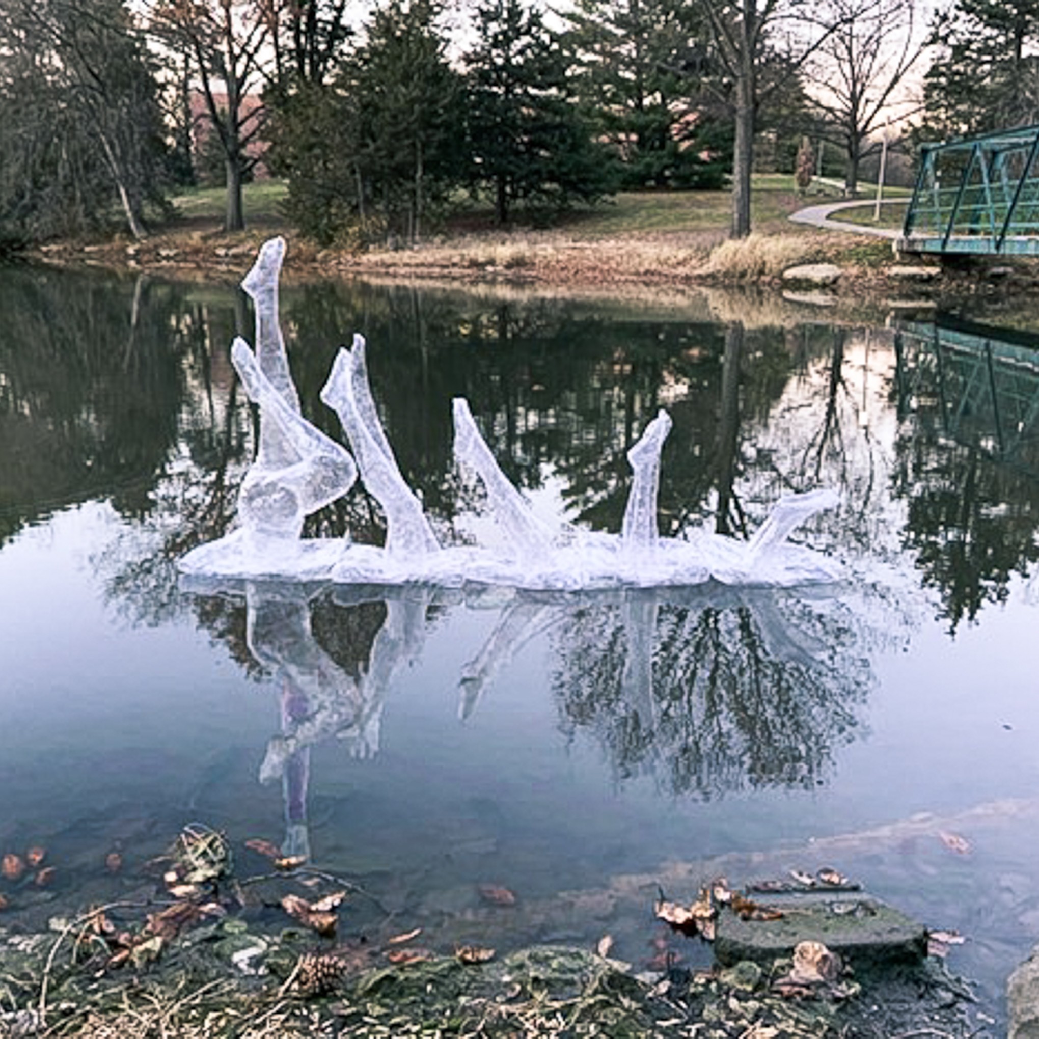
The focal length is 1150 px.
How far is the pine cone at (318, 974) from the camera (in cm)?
315.8
